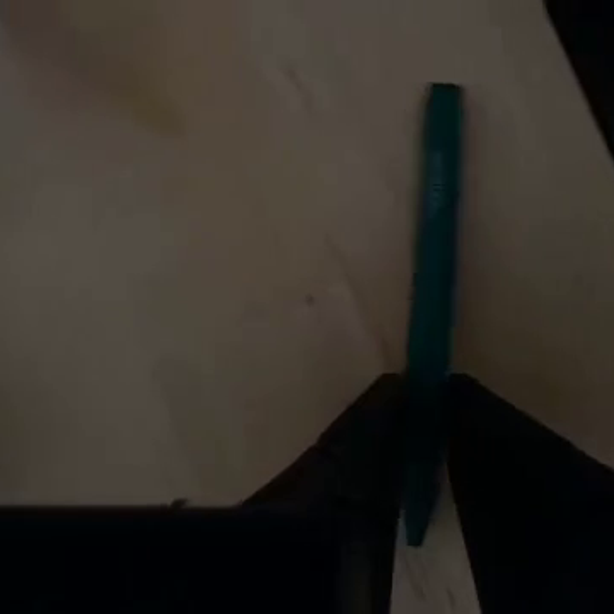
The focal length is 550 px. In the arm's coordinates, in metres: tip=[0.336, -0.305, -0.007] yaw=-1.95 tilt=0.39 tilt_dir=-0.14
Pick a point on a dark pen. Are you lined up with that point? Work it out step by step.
Dark pen: pixel (427, 307)
Going straight down, the gripper lands at: (433, 408)
Gap right in the picture ≈ -0.001 m
Gap up in the picture ≈ 0.020 m
Picture right, in the arm's axes = (cos(yaw), sin(yaw)) = (cos(-1.95), sin(-1.95)) = (-0.370, -0.929)
Picture up, in the arm's axes = (-sin(yaw), cos(yaw)) = (0.929, -0.370)
Move = gap right × picture right + gap up × picture up = -0.001 × (-0.370, -0.929) + 0.020 × (0.929, -0.370) = (0.019, -0.006) m
Goal = tip + move = (0.336, -0.305) + (0.019, -0.006) = (0.355, -0.311) m
Length of the move = √(0.019² + (-0.006)²) = 0.01992 m
Lined up (within 0.02 m)? 0.01992 < 0.02, so yes
